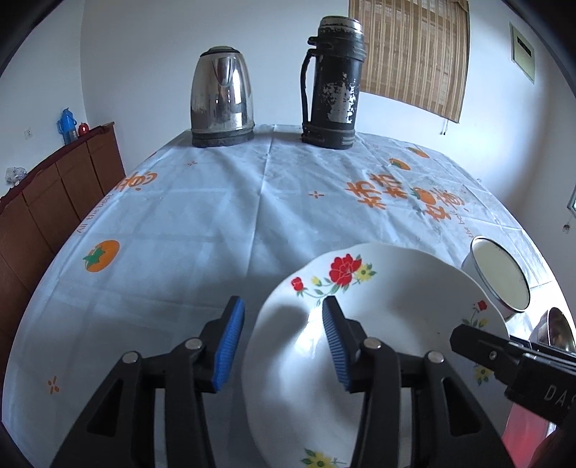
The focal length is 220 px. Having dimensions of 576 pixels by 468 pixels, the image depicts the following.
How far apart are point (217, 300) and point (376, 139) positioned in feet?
2.15

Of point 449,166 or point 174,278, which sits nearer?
point 174,278

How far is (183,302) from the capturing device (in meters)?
0.17

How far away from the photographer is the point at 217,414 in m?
0.11

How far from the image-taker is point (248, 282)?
187mm

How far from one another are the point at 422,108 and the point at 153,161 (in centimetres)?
202.8

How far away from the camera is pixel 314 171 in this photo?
35.8 centimetres

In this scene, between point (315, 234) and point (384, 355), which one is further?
point (315, 234)

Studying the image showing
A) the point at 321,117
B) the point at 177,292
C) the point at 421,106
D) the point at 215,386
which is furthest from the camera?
the point at 421,106

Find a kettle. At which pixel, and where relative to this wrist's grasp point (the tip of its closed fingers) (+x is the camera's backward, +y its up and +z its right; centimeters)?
(221,97), offset (-26.0, 36.0, -13.2)

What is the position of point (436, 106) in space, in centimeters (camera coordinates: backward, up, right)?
(-127.7, 123.3, 136.8)

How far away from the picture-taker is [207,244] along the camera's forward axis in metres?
0.22

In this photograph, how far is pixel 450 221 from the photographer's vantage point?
0.28 metres

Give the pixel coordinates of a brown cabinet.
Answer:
(53, 201)

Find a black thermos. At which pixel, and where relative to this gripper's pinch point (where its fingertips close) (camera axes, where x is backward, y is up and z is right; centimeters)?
[333,82], offset (-22.9, 38.0, 11.0)

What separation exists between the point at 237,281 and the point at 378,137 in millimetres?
678

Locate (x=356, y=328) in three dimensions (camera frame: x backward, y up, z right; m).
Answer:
(-0.088, -0.036, 0.033)

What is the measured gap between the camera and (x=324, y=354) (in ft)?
0.41

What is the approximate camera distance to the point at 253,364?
0.09 metres

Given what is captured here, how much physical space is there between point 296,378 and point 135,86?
7.576 ft
